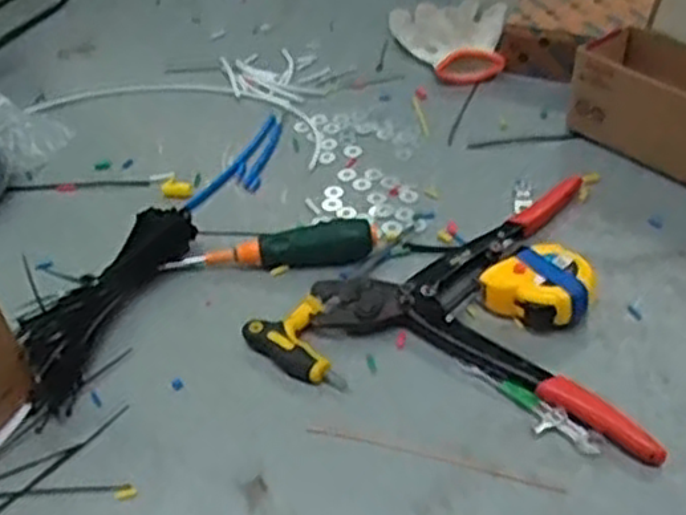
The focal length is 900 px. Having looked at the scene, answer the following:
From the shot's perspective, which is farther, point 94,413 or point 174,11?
point 174,11

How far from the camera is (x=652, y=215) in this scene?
76.8 cm

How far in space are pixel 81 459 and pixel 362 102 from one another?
48.3cm

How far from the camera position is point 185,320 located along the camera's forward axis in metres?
0.688

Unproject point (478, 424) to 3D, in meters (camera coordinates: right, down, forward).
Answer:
(0.090, 0.111, 0.599)

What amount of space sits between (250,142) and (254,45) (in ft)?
0.665

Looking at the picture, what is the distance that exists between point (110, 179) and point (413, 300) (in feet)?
1.095

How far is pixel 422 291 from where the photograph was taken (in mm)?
686

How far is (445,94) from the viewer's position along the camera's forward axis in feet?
3.078

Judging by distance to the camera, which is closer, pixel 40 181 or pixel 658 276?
pixel 658 276

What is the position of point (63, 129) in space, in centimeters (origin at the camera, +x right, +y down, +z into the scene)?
(-27.7, -12.7, 91.2)

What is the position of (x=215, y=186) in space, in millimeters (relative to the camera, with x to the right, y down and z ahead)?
(-116, -65, 831)

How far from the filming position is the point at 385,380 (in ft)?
2.067

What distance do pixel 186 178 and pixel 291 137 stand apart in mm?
111

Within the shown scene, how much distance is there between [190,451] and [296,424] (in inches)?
2.76

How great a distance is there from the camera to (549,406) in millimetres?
597

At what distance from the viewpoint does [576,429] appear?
23.05 inches

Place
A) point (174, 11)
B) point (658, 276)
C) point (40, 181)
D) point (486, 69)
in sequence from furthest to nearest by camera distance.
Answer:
point (174, 11) > point (486, 69) > point (40, 181) > point (658, 276)

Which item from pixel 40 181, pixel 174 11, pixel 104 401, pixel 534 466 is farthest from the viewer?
pixel 174 11

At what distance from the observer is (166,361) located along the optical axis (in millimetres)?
653

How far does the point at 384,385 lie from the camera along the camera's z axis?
0.626m

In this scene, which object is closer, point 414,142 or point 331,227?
point 331,227

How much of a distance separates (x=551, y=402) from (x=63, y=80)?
0.658 meters
